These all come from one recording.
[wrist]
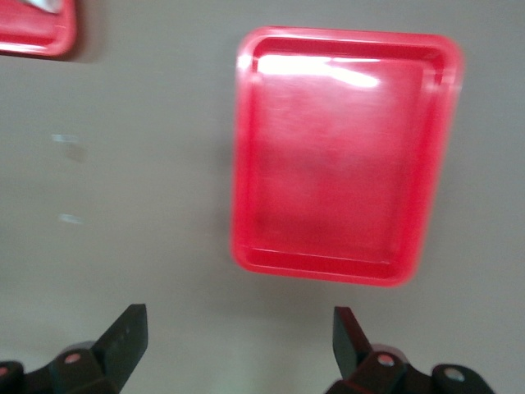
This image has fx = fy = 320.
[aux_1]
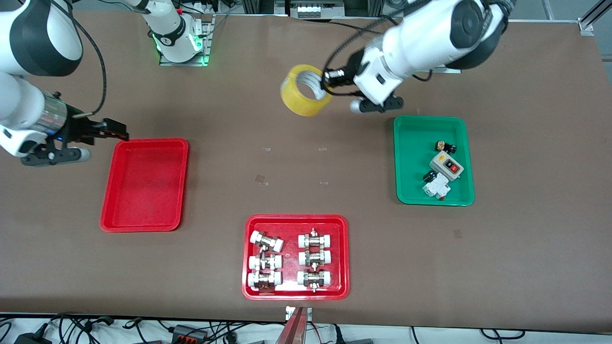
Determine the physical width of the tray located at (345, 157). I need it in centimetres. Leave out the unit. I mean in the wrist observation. 27.8
